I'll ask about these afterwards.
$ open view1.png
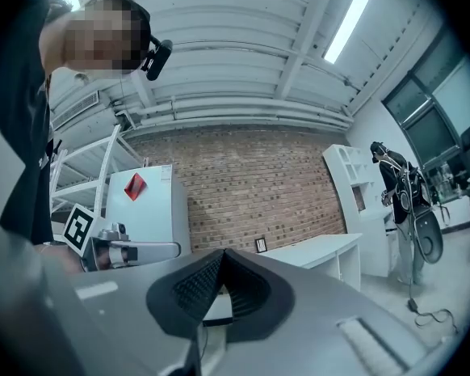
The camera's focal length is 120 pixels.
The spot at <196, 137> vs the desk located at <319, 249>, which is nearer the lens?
the desk located at <319, 249>
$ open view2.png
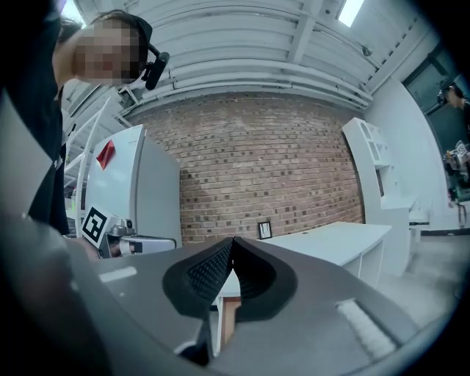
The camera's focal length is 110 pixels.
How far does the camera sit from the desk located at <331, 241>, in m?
0.56 m
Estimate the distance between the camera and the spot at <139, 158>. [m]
0.46 m
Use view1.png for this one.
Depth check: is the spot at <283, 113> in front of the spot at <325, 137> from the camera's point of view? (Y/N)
Y
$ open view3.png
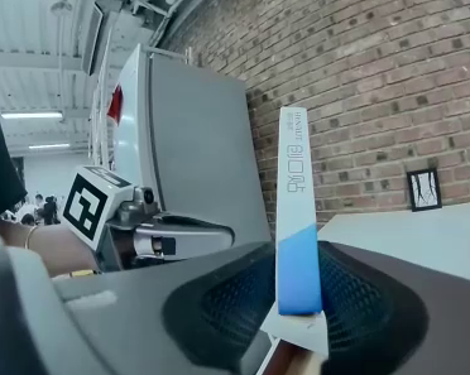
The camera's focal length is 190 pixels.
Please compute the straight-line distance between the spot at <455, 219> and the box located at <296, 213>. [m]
0.65 m
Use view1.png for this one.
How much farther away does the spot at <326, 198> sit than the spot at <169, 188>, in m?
0.87 m
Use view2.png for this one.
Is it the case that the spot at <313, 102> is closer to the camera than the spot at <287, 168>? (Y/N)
N
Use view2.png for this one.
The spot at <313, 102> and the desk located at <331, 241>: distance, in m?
1.91 m
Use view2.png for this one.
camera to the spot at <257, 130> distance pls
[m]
1.15 m
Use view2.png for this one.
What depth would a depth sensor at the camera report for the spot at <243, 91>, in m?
1.30 m
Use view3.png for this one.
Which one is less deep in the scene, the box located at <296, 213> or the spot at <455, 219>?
the box located at <296, 213>
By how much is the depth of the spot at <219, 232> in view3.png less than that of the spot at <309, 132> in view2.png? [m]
0.93 m
